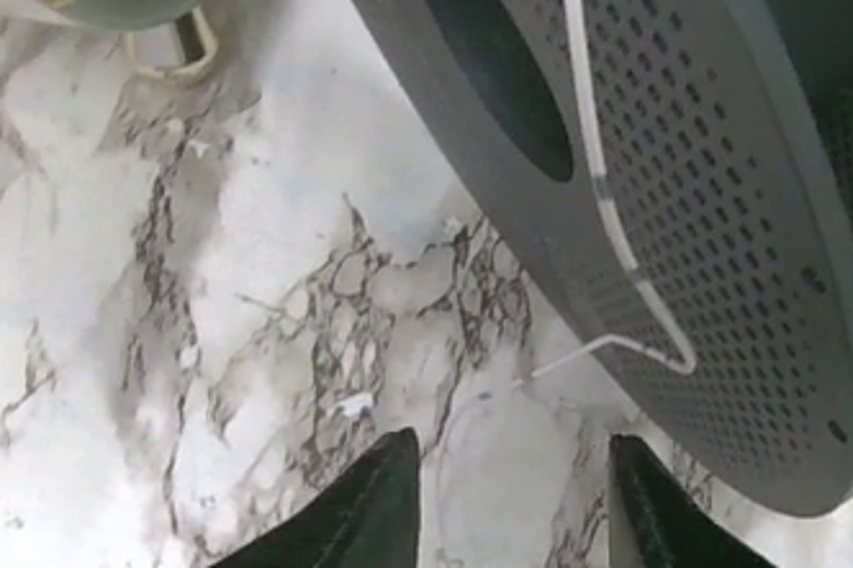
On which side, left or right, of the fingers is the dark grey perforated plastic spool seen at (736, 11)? For the dark grey perforated plastic spool seen at (736, 11), it's right.
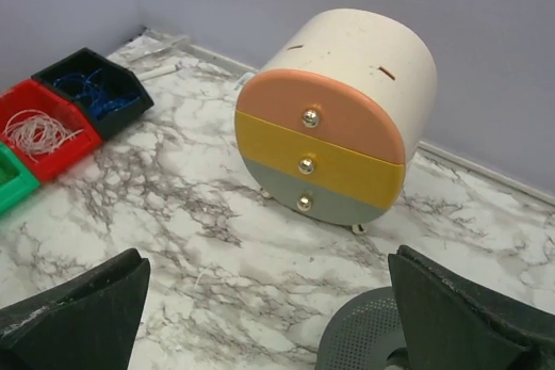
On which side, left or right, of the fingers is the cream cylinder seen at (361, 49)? For the cream cylinder seen at (361, 49), it's right.
